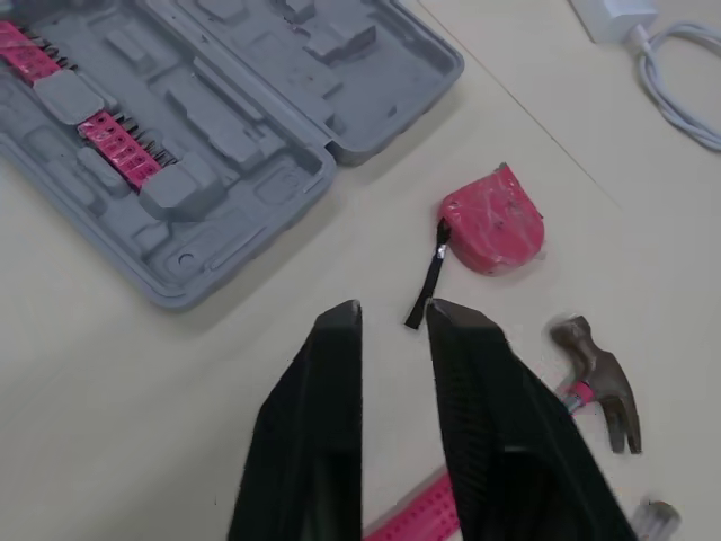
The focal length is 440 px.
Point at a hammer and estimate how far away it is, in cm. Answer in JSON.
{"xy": [599, 382], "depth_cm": 23.8}
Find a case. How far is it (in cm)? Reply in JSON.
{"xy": [256, 95], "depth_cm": 24.6}
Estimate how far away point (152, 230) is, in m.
0.213
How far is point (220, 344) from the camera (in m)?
0.212
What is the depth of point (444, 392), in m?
0.088
